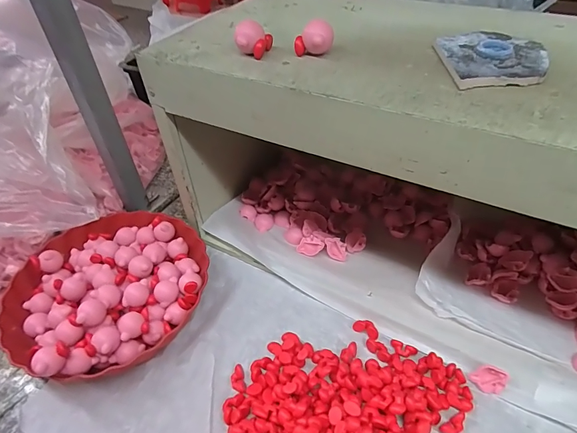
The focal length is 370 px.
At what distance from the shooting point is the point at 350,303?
47.9cm

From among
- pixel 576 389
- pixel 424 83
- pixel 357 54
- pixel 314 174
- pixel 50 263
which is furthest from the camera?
pixel 314 174

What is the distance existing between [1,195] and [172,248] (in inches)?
8.50

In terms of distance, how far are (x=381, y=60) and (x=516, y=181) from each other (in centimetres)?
15.8

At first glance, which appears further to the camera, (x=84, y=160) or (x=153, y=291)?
(x=84, y=160)

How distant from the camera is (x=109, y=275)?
18.87 inches

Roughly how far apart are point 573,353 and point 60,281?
24.03 inches

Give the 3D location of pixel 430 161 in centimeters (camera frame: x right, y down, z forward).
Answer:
(11.2, -4.3, 29.3)

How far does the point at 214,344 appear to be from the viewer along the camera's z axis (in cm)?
44.5

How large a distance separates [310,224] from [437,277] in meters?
0.186

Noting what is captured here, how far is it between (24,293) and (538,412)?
1.997 ft

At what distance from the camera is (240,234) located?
559mm

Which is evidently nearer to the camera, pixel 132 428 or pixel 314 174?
pixel 132 428

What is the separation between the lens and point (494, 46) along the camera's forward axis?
1.098ft

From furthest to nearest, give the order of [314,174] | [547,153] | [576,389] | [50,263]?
[314,174] → [50,263] → [576,389] → [547,153]

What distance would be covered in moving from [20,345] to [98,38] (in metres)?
0.473

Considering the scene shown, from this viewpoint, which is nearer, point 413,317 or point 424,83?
point 424,83

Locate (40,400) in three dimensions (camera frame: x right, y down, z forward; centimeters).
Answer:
(-27.7, 20.5, 41.6)

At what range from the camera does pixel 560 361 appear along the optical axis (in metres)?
0.412

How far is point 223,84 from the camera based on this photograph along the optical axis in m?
0.347

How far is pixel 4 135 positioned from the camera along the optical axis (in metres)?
0.503

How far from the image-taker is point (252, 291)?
508mm

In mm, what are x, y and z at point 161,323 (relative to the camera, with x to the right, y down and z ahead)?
(-155, 130, 452)
